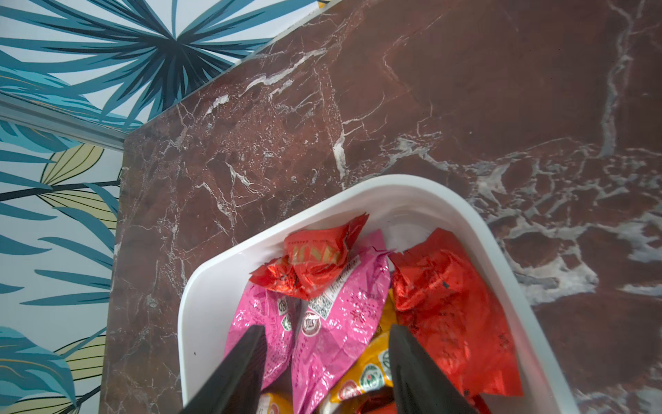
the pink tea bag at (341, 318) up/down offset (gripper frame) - 45mm down.
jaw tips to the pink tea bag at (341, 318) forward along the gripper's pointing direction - 44mm.
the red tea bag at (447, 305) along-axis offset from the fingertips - 32mm.
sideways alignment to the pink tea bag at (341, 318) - 10mm right.
